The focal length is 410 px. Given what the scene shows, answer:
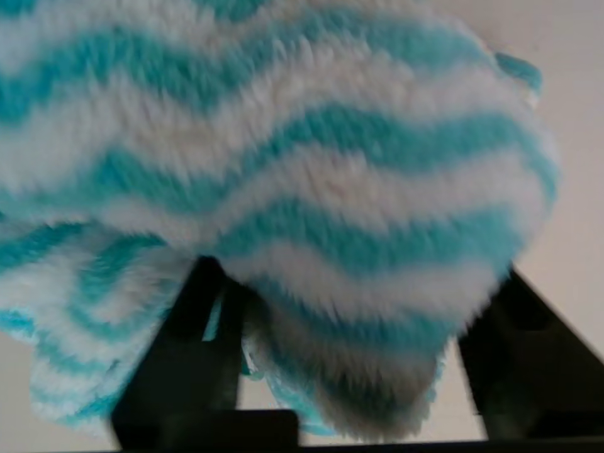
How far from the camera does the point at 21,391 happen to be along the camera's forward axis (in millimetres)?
173

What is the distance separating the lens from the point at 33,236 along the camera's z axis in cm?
11.3

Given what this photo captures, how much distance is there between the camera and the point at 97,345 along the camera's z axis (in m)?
0.112

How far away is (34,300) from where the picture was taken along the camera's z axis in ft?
0.374

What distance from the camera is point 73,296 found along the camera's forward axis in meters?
0.114

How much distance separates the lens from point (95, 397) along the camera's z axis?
116mm

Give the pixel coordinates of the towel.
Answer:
[299, 189]

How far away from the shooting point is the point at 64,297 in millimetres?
114

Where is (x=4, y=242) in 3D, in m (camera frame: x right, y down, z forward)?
(-0.080, 0.004, 0.111)

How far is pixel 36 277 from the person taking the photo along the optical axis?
0.114 m
